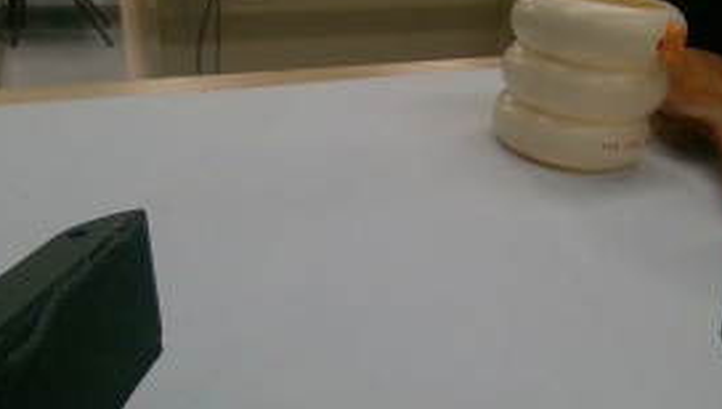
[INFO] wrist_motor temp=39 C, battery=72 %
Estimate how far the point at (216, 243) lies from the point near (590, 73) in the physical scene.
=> approx. 22.9 centimetres
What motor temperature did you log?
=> 39 C
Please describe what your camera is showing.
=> A cream object shaped like stacked rings sits near the far edge of a white tabletop beside something brown, with a dark gripper part at the lower left.
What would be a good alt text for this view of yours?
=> Cream ringed object on a white table
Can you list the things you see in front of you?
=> A cream ringed object, a brown item, a white tabletop, a dark gripper part
